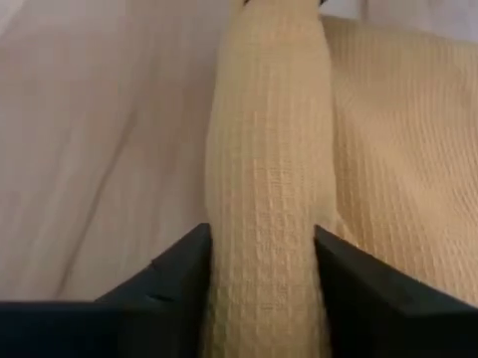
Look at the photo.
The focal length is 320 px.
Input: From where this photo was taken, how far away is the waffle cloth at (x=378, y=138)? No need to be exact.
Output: 156 mm
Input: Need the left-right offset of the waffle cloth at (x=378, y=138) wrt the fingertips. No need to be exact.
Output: 62 mm right
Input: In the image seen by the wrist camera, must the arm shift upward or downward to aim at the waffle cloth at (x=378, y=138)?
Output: up
